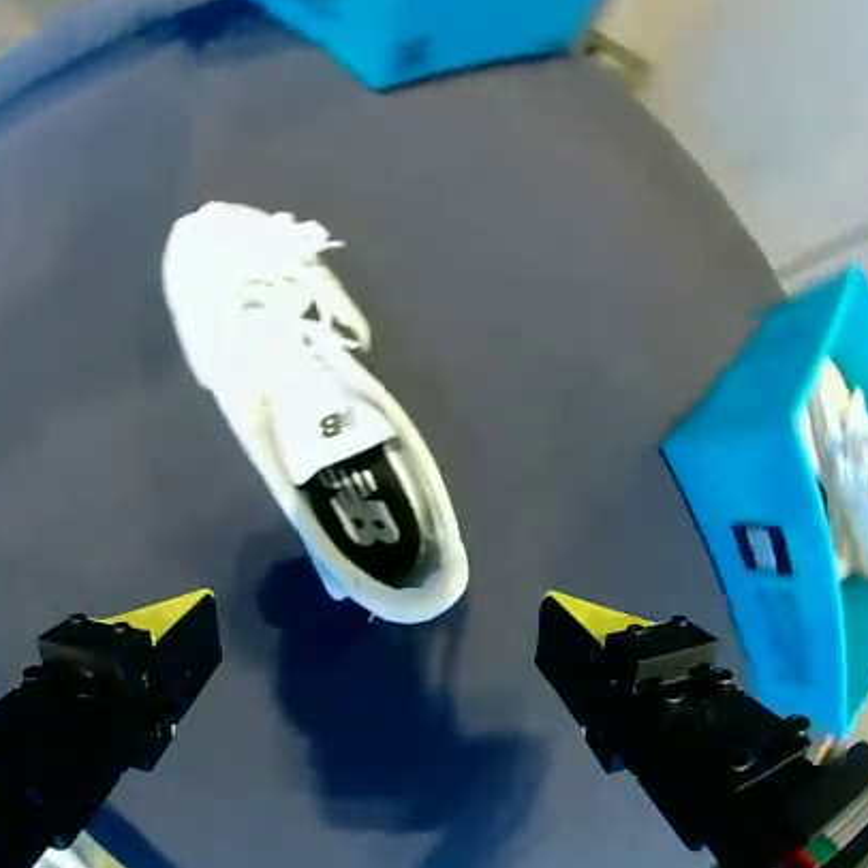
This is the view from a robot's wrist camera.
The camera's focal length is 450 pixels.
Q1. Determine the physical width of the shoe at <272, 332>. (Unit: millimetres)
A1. 70 millimetres

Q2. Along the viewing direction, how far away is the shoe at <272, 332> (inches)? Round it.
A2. 9 inches

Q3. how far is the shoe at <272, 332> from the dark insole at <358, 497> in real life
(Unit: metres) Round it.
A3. 0.11 metres

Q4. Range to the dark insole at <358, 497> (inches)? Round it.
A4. 10 inches

